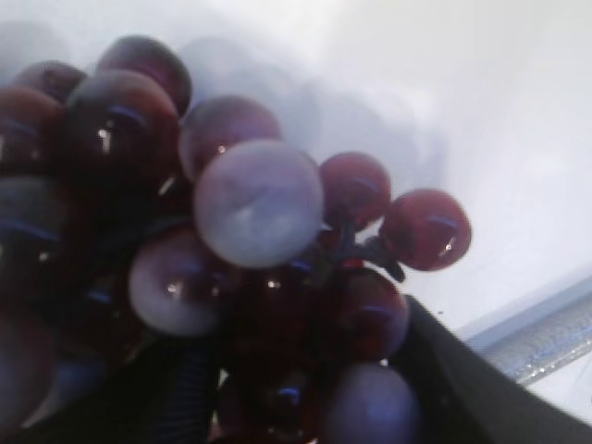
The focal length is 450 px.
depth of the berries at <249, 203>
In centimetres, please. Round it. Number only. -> 7
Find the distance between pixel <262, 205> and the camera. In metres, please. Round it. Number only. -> 0.07
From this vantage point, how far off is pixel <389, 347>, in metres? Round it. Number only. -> 0.09
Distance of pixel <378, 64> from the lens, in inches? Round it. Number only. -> 5
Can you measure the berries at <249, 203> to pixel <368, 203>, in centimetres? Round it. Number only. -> 4
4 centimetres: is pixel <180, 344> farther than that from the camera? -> yes
